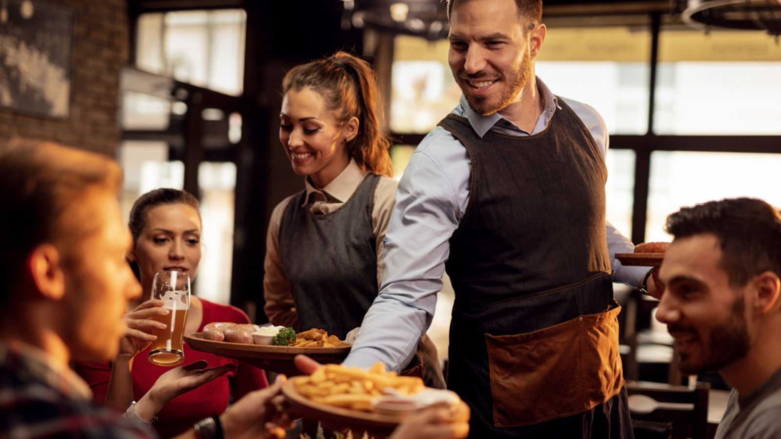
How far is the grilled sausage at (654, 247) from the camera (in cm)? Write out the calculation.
Edge pixels: (634, 247), (667, 247)
Actual span ≈ 8.0 cm
Span in pixels = 667 − 634 = 33 px
Focal length ≈ 820 px
Depth = focal length × actual span ÷ span in pixels = 820 × 8.0 ÷ 33 = 198.8 cm
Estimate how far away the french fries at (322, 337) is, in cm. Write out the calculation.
Edge pixels: (288, 345), (348, 345)
Actual span ≈ 14.3 cm
Span in pixels = 348 − 288 = 60 px
Depth = focal length × actual span ÷ span in pixels = 820 × 14.3 ÷ 60 = 195.4 cm
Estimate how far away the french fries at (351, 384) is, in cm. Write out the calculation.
Edge pixels: (294, 388), (425, 386)
Actual span ≈ 20.7 cm
Span in pixels = √((425 − 294)² + (388 − 386)²) = 131 px
Depth = focal length × actual span ÷ span in pixels = 820 × 20.7 ÷ 131 = 129.6 cm
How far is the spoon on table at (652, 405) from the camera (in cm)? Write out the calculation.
Edge pixels: (628, 404), (693, 404)
Actual span ≈ 22.9 cm
Span in pixels = 693 − 628 = 65 px
Depth = focal length × actual span ÷ span in pixels = 820 × 22.9 ÷ 65 = 288.9 cm
